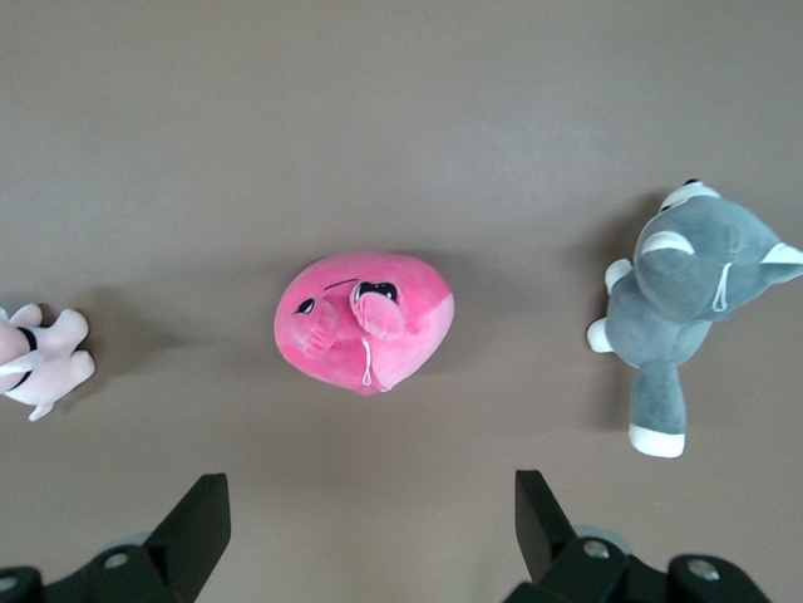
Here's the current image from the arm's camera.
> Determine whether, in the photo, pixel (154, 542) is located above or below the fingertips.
below
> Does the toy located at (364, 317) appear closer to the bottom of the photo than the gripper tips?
no
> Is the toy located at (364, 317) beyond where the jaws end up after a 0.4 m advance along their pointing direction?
no
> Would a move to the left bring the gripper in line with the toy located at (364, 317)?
yes
